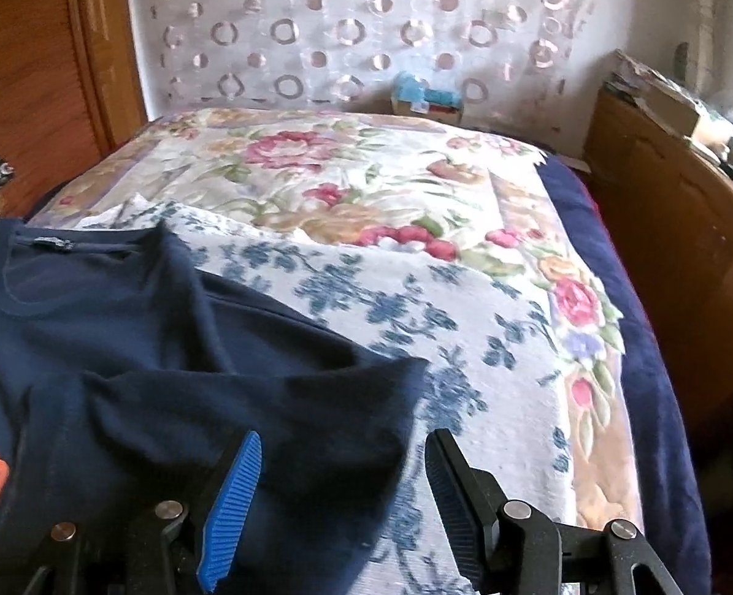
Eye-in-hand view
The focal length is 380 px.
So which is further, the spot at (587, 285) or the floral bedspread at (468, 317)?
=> The spot at (587, 285).
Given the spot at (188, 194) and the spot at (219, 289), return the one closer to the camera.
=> The spot at (219, 289).
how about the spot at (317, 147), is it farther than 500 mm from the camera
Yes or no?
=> Yes.
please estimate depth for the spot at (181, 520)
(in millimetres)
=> Roughly 64 mm.
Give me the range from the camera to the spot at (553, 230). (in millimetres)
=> Roughly 695 mm.
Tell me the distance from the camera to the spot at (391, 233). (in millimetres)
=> Roughly 604 mm.
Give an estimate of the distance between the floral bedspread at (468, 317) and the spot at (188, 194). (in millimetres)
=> Roughly 707 mm.
